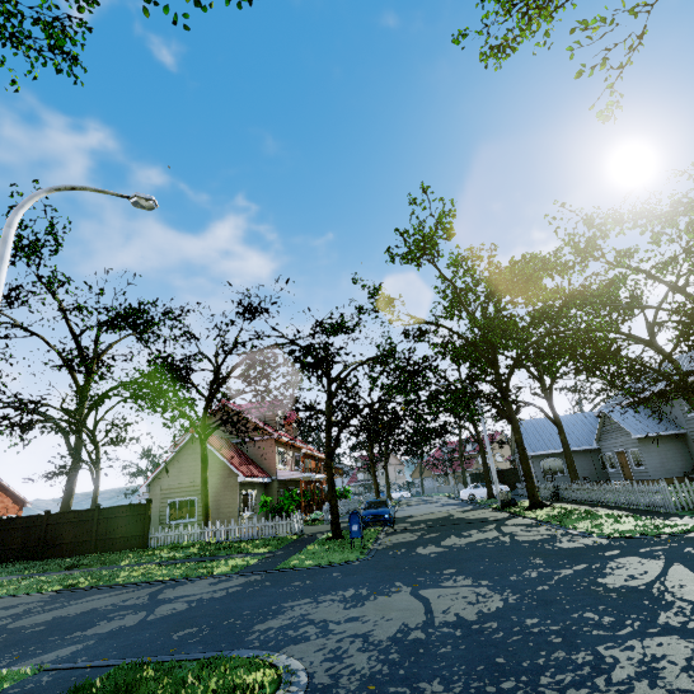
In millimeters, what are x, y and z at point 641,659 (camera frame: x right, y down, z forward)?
(3214, 3409, 4564)

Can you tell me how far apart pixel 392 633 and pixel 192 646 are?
3.19 meters

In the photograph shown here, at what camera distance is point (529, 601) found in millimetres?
6959

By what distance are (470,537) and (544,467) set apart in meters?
25.4

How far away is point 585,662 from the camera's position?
461cm

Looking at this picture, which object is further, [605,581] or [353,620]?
[605,581]

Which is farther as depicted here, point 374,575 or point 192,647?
point 374,575

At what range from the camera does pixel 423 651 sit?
5.39 metres

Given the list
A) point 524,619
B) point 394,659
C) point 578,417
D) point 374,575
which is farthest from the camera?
point 578,417

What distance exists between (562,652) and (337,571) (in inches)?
299

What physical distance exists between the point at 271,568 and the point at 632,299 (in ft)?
67.8

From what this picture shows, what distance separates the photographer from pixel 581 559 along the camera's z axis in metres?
9.63

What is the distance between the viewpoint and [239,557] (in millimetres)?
15838

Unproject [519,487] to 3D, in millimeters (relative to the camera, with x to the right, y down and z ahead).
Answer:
(15097, 12322, 36147)

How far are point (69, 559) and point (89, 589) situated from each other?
9.09m

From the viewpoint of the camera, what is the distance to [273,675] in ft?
16.9

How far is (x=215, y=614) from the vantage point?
832cm

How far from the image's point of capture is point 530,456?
123ft

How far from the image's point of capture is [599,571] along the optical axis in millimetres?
8431

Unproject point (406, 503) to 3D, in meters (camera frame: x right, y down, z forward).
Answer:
(6.92, 18.44, 48.36)

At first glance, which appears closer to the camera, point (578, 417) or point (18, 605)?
point (18, 605)

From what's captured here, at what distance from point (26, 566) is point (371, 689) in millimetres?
23631

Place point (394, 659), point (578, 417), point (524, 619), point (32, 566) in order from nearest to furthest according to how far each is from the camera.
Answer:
point (394, 659), point (524, 619), point (32, 566), point (578, 417)
